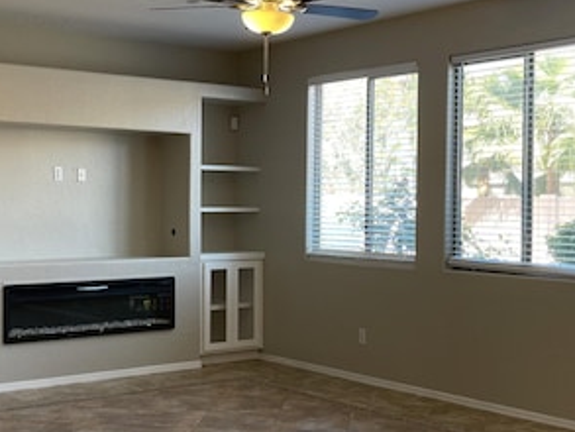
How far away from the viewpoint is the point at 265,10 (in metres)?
4.69

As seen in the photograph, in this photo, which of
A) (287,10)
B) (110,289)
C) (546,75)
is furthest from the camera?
(110,289)

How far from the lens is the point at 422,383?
6.62 metres

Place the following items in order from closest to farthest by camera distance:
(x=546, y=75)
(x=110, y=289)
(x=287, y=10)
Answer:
(x=287, y=10) < (x=546, y=75) < (x=110, y=289)

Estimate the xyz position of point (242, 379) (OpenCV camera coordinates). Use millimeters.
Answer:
(-359, 1292, 7083)

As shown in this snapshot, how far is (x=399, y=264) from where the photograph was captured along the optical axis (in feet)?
22.4

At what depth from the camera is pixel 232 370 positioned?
7.48 meters

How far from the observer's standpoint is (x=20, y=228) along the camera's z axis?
23.2ft

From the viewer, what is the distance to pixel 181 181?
25.0 feet

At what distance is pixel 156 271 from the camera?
7270mm

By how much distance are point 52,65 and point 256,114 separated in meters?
1.89

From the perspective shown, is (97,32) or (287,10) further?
(97,32)

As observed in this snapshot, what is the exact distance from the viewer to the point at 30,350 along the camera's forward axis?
6.61 m

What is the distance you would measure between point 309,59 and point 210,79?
3.51 ft

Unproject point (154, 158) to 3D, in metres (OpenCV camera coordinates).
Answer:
(-1.17, -0.51, 7.85)

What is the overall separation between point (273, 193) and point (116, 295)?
5.58ft

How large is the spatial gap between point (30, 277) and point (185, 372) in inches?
60.9

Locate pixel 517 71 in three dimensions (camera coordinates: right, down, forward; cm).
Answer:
(151, -95, 610)

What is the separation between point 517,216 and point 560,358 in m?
0.97

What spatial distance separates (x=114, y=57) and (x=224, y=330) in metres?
2.52

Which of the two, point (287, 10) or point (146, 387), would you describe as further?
point (146, 387)

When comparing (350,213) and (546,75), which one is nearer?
(546,75)

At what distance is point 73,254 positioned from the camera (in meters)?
7.37
